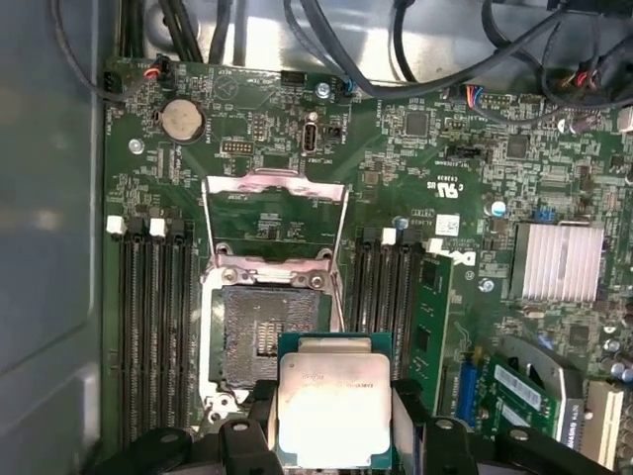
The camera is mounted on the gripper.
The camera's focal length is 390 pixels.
range offset the point at (119, 273) behind the cpu cover at (269, 181) - 4.3 centimetres
the finned silver heatsink at (559, 260) observed depth - 21.2 centimetres
depth to the point at (82, 220) - 19.0 centimetres
the point at (113, 356) distance from lens - 21.1 centimetres
camera-to-point at (300, 219) distance - 21.2 centimetres
the point at (602, 27) distance from viewpoint - 20.8 centimetres
the point at (168, 26) depth estimate - 20.5 centimetres
